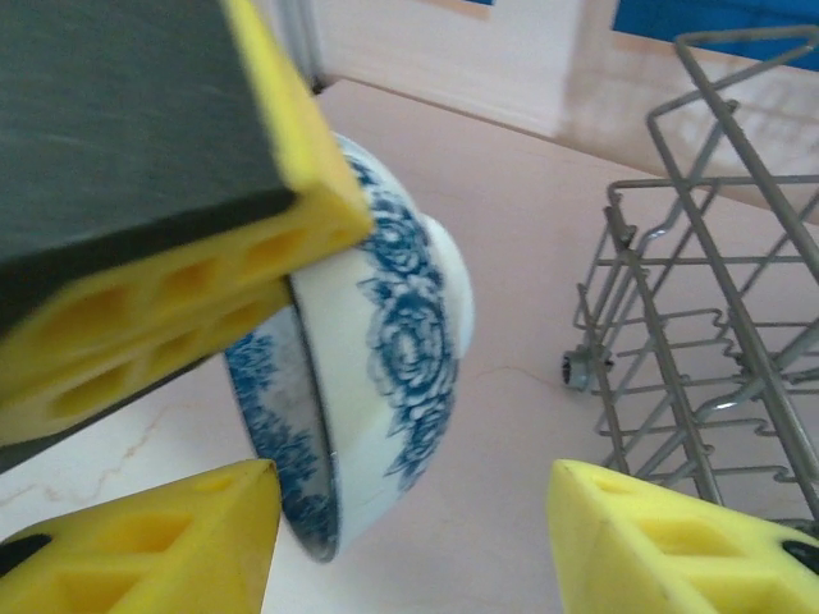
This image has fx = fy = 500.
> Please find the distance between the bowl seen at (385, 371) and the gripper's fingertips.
I'd put it at 2.2 cm.
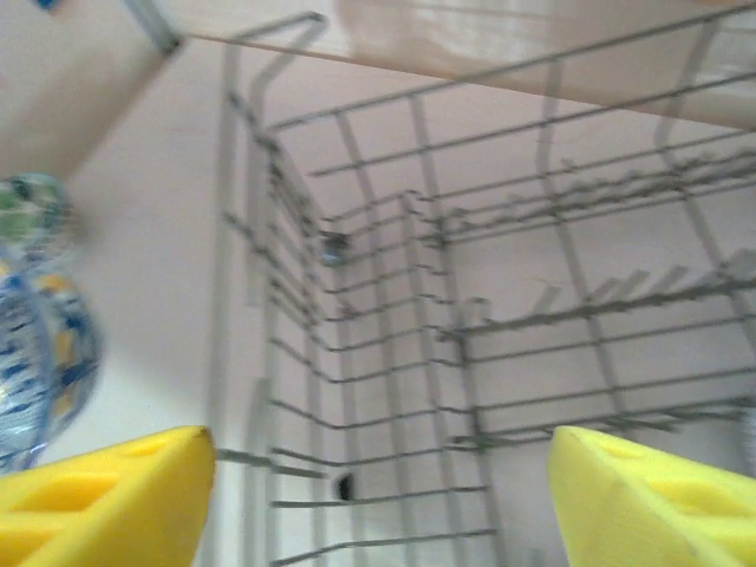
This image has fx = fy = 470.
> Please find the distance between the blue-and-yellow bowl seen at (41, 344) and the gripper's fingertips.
I'd put it at 17.4 cm.
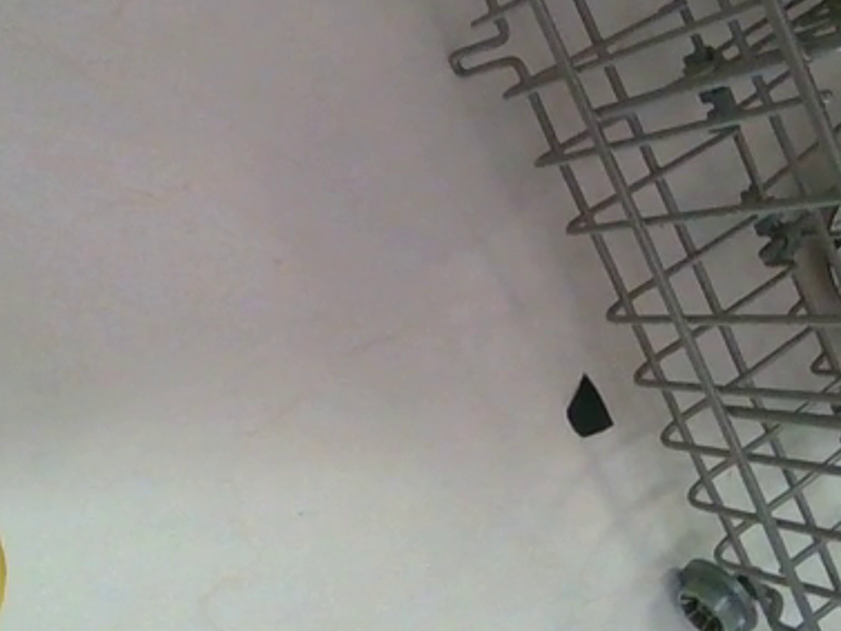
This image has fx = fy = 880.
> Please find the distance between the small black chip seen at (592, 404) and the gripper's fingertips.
I'd put it at 30.4 cm.
